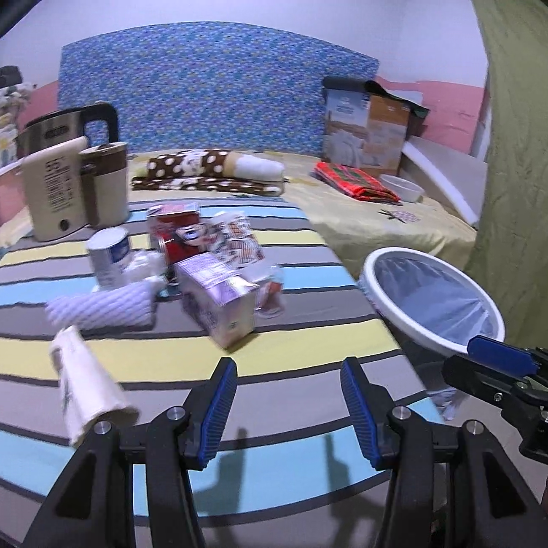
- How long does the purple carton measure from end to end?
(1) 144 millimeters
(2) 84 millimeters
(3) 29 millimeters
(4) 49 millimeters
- 2
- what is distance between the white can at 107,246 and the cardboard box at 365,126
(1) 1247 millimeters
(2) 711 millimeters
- 1
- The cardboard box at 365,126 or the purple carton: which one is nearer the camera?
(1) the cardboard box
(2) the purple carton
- 2
